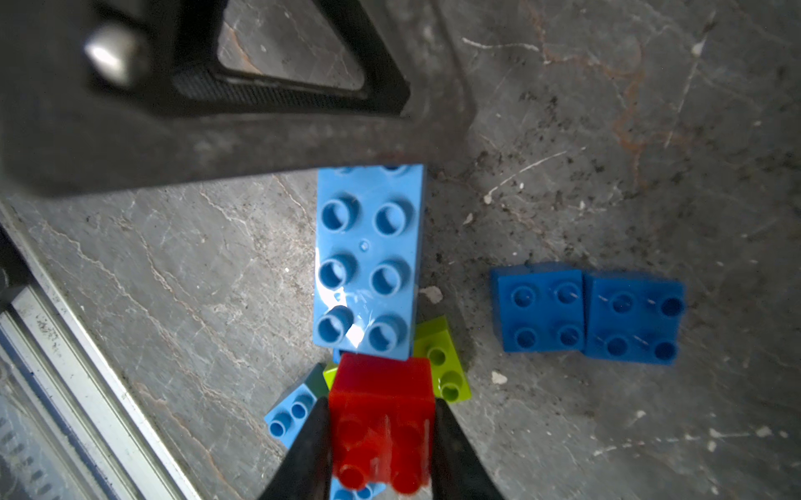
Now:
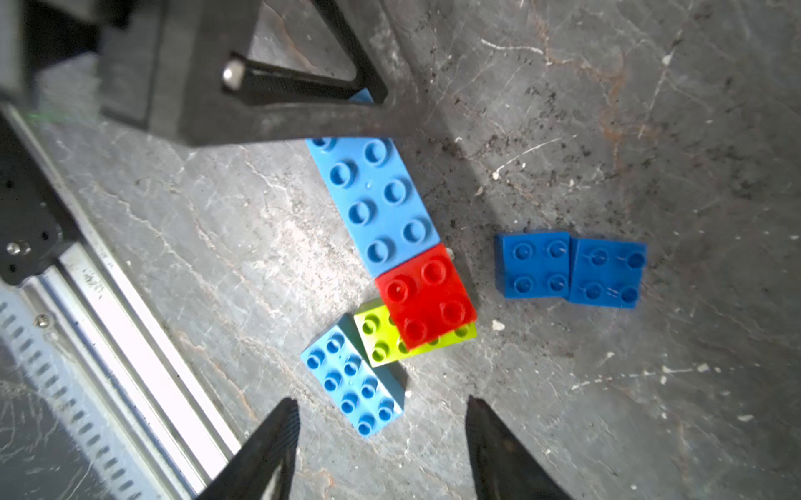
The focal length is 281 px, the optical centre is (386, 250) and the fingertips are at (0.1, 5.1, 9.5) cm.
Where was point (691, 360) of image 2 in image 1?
[748, 422]
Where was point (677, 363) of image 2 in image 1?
[729, 425]
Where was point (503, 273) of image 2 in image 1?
[501, 320]
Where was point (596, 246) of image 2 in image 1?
[618, 289]
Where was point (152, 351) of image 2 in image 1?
[111, 405]
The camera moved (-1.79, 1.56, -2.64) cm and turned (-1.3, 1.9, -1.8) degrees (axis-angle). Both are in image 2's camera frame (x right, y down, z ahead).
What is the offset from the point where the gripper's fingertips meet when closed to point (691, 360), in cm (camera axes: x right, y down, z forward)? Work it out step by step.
In image 1: (748, 422)
Lens distortion: small
With the camera's turn undone = (748, 422) rotated by (1.3, -1.9, 1.8) degrees = (715, 417)
Disparity in y = 417 - 360 = 57 px
Pixels from centre = 417 - 250 = 167 px
Depth = (focal length * move down - pixels from centre * move ahead) / disparity = (281 * 1.56 - 167 * (-2.64)) / 57 = (438.36 - (-440.88)) / 57 = 879.24 / 57 = 15.4 cm
Right of the camera: about 16.8 cm
Down from the camera: about 5.6 cm
From the fingertips = (right, down, depth) - fingertips = (16.8, 5.6, 15.4) - (0.1, 5.1, 9.5) = (16.7, 0.5, 5.9) cm
Between the fingers? no
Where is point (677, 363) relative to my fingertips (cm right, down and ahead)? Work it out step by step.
In image 1: (729, 425)
Lens distortion: small
With the camera's turn undone = (729, 425) rotated by (1.3, -1.9, 1.8) degrees = (697, 420)
Disparity in y = 420 - 363 = 57 px
Pixels from centre = 420 - 250 = 170 px
Depth = (focal length * move down - pixels from centre * move ahead) / disparity = (281 * 1.56 - 170 * (-2.64)) / 57 = (438.36 - (-448.8)) / 57 = 887.16 / 57 = 15.6 cm
Right of the camera: about 16.2 cm
Down from the camera: about 5.8 cm
From the fingertips = (right, down, depth) - fingertips = (16.2, 5.8, 15.6) - (0.1, 5.1, 9.5) = (16.1, 0.7, 6.1) cm
Between the fingers? no
